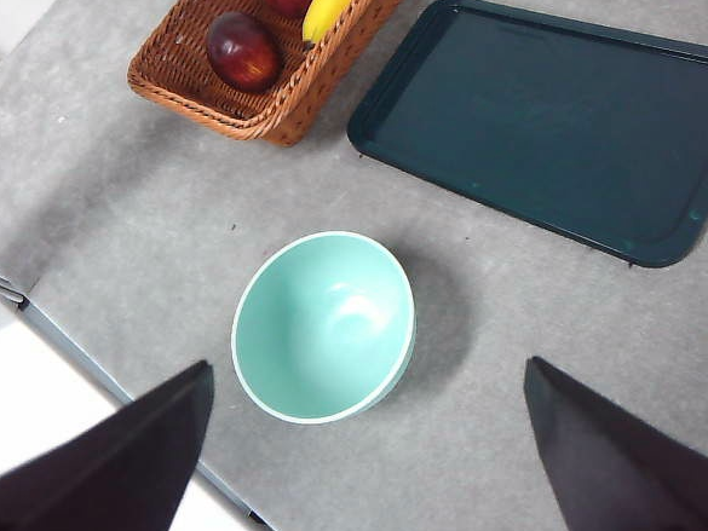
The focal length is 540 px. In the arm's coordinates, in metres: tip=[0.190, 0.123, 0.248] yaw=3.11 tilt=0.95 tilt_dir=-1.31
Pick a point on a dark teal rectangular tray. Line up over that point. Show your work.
Dark teal rectangular tray: at (553, 126)
Where the gripper would land: (517, 487)
Offset right in the image ~ 0.058 m
Offset up in the image ~ 0.231 m
Image right, in the arm's axes = (cos(yaw), sin(yaw)) = (cos(3.11), sin(3.11)) = (-1.000, 0.032)
Image up, in the arm's axes = (-sin(yaw), cos(yaw)) = (-0.032, -1.000)
Move = offset right * image right + offset up * image up = 0.058 * (-1.000, 0.032) + 0.231 * (-0.032, -1.000) = (-0.065, -0.229) m
Target = tip + move = (0.190, 0.123) + (-0.065, -0.229) = (0.125, -0.106) m
Length of the move = sqrt((-0.065)**2 + (-0.229)**2) = 0.238 m
Lined up to begin with (within 0.02 m)? 0.238 >= 0.02, so no
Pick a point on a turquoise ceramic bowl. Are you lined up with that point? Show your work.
Turquoise ceramic bowl: at (324, 325)
Where the gripper would land: (517, 487)
Offset right in the image ~ -0.119 m
Offset up in the image ~ 0.108 m
Image right, in the arm's axes = (cos(yaw), sin(yaw)) = (cos(3.11), sin(3.11)) = (-1.000, 0.032)
Image up, in the arm's axes = (-sin(yaw), cos(yaw)) = (-0.032, -1.000)
Move = offset right * image right + offset up * image up = -0.119 * (-1.000, 0.032) + 0.108 * (-0.032, -1.000) = (0.116, -0.112) m
Target = tip + move = (0.190, 0.123) + (0.116, -0.112) = (0.306, 0.011) m
Length of the move = sqrt(0.116**2 + (-0.112)**2) = 0.161 m
Lined up (within 0.02 m)? 0.161 >= 0.02, so no
